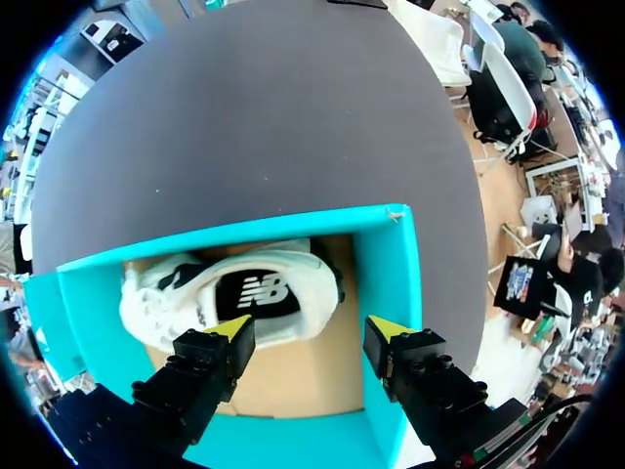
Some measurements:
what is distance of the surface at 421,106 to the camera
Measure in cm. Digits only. 24.3
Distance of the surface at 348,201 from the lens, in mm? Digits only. 241
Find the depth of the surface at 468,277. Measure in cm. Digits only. 24.7
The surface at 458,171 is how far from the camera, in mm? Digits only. 245
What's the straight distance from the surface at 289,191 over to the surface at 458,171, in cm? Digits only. 25.6
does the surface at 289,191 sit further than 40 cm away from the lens No
